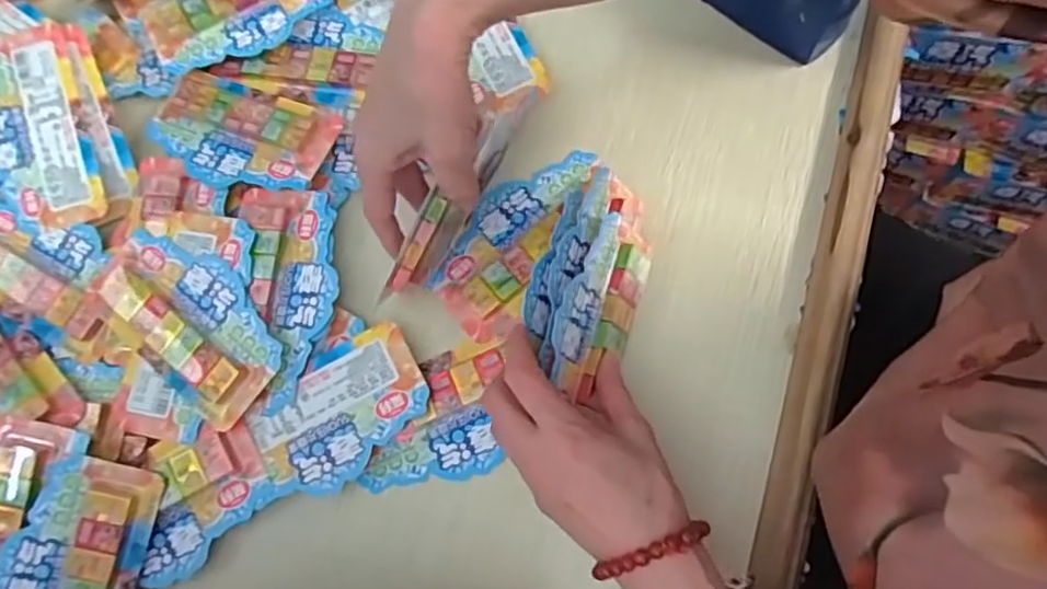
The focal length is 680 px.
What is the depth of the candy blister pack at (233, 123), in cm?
46.8
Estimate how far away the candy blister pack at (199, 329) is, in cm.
43.4
